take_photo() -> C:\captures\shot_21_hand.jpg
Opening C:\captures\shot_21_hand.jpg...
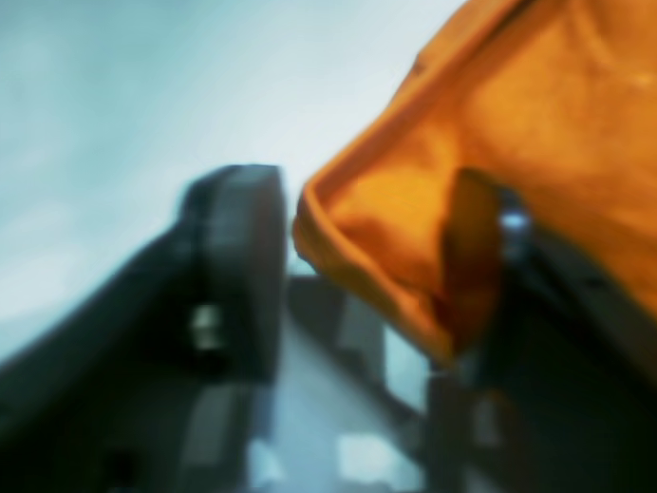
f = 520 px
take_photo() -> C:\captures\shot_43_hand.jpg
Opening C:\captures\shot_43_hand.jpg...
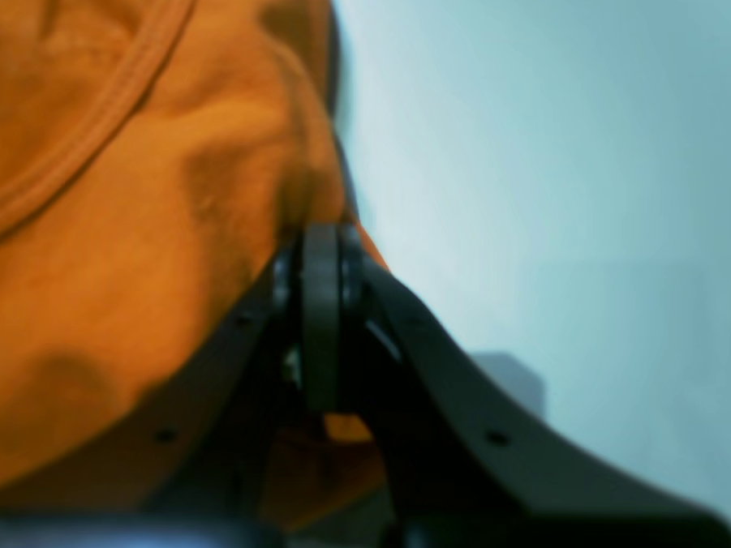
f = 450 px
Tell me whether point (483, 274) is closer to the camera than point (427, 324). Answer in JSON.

{"value": false}

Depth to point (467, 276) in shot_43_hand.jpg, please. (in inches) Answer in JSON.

{"value_in": 5.9}

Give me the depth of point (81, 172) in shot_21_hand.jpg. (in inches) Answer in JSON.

{"value_in": 6.1}

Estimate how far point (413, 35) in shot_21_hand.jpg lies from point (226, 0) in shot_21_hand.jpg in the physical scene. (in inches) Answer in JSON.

{"value_in": 2.2}

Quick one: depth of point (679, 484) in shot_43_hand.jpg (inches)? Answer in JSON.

{"value_in": 5.8}

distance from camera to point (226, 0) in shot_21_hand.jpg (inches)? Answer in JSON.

{"value_in": 6.0}

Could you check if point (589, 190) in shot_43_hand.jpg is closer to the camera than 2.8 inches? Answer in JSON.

{"value": false}

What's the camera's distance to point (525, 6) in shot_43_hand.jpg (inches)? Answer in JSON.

{"value_in": 6.0}

